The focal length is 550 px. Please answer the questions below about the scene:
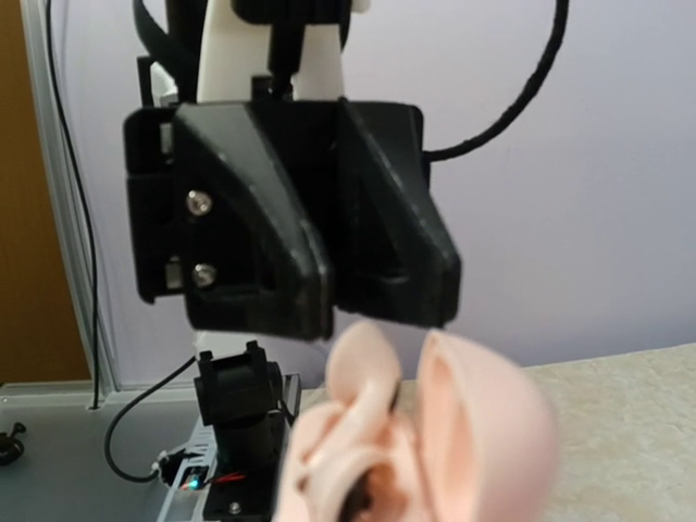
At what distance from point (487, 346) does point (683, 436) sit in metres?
0.317

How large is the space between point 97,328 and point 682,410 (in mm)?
802

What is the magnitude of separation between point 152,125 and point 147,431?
62.4 cm

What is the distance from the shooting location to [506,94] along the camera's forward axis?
712 mm

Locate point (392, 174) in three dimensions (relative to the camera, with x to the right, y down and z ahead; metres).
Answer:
(0.012, -0.021, 0.131)

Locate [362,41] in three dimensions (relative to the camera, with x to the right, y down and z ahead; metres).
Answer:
(0.026, -0.284, 0.689)

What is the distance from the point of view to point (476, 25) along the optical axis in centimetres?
68.2

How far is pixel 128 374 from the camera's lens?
2.684 ft

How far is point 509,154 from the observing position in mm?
737

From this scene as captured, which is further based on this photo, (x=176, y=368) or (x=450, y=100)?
(x=176, y=368)

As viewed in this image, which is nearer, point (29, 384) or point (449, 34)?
point (449, 34)

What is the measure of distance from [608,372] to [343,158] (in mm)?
696

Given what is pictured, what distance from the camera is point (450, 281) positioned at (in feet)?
0.357

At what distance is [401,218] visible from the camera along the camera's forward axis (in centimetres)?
12.3

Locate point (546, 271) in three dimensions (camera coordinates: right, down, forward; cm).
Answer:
(29.9, 1.5, 78.5)

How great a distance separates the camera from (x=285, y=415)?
2.230ft

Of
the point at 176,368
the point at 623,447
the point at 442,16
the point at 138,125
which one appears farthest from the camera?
the point at 176,368

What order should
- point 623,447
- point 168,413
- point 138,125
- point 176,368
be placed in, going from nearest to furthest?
point 138,125 → point 623,447 → point 168,413 → point 176,368

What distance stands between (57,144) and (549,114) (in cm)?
68.1

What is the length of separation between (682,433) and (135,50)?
0.829 m

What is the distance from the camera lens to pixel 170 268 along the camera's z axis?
0.582ft

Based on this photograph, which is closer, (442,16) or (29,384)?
(442,16)

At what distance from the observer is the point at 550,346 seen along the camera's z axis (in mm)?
817
